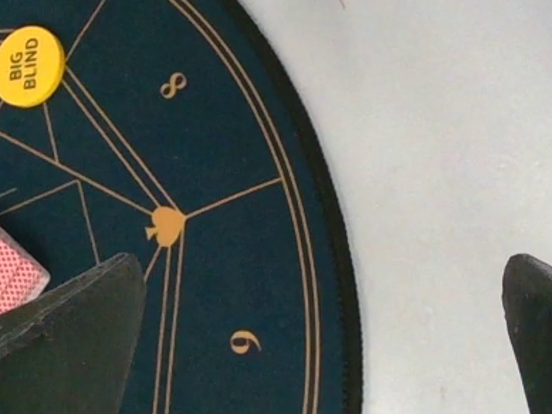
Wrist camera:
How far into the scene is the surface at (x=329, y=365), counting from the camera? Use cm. 29.6 centimetres
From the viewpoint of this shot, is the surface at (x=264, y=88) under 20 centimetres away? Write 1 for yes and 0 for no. 0
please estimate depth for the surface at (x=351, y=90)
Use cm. 31.8 centimetres
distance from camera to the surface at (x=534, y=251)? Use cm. 27.6 centimetres
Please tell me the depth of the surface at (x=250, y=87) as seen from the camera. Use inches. 13.1 inches
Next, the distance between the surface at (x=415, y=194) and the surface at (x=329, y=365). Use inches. 3.7 inches
